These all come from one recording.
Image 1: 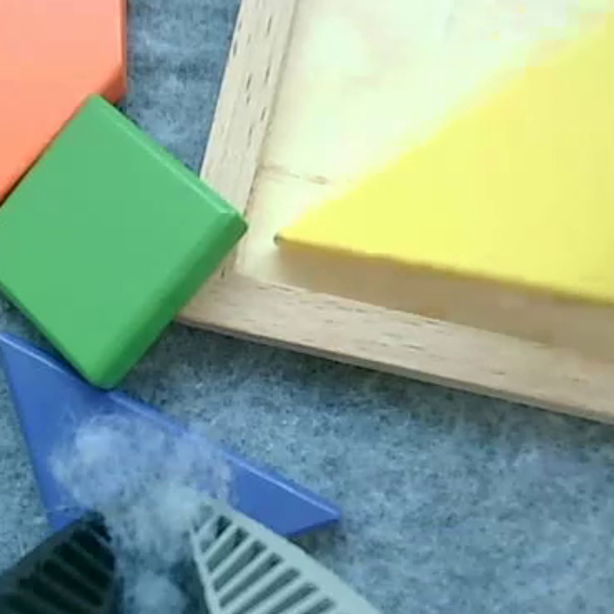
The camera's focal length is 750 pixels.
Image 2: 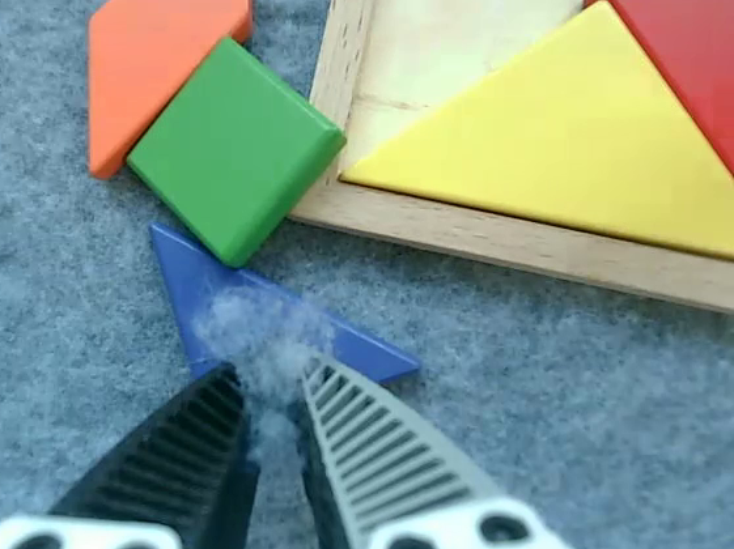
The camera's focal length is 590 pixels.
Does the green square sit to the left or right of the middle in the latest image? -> left
